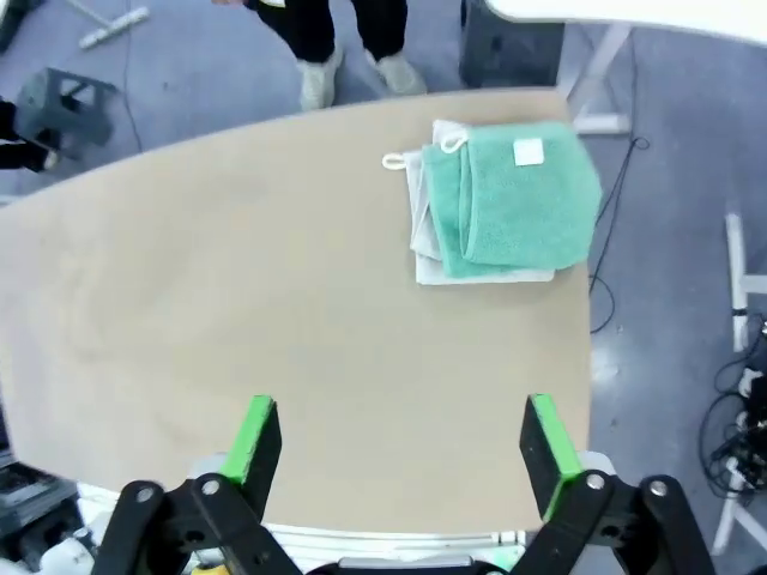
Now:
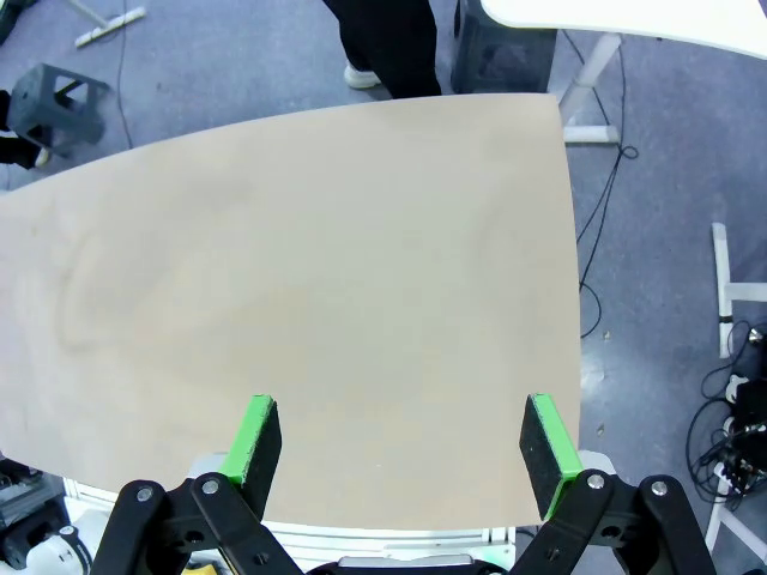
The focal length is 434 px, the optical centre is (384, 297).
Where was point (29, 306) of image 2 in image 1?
[39, 313]
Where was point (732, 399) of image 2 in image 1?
[746, 393]
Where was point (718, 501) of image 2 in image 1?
[730, 496]
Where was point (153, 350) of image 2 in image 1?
[162, 357]
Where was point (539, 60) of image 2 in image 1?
[548, 51]
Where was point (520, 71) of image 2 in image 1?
[530, 61]
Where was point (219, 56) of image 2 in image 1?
[225, 55]
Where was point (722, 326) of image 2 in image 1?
[735, 319]
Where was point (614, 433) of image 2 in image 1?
[628, 427]
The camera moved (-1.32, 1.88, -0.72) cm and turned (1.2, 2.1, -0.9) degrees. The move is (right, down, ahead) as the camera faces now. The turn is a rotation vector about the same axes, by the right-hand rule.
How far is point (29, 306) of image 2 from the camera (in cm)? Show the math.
Match in image 1: (39, 313)
Lens distortion: too large to triangulate
Depth by eye ~ 65.2 cm
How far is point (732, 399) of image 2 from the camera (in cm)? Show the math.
Match in image 1: (746, 393)
Lens distortion: too large to triangulate
Depth by eye ~ 121.6 cm
